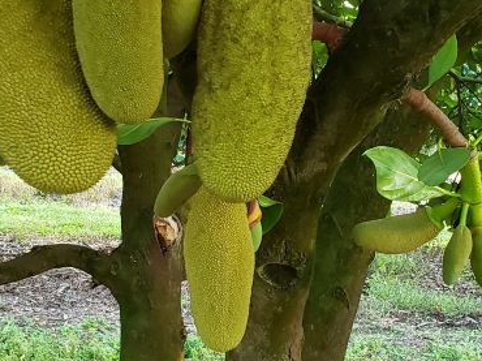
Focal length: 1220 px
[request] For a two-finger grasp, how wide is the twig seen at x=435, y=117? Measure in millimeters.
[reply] About 27 mm, judging by the image.
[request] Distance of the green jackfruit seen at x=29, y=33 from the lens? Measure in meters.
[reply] The depth is 1.569 m.
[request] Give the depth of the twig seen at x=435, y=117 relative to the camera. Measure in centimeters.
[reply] I'd say 208.8 cm.
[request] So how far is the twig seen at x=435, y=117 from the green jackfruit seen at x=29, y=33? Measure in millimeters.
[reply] That's roughly 828 mm.
